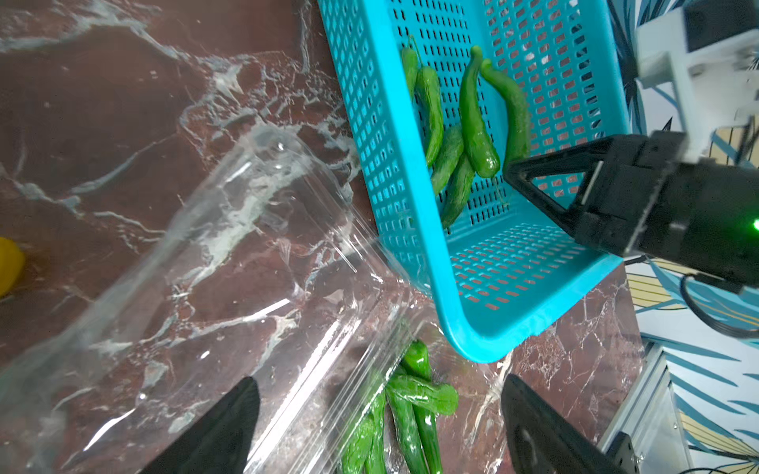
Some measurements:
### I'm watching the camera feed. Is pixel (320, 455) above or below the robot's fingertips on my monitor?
Below

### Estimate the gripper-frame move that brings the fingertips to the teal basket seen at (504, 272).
9.6 centimeters right, then 2.6 centimeters down, then 10.7 centimeters forward

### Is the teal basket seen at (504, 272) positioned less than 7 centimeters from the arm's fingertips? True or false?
False

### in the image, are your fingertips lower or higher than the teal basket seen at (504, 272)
Lower

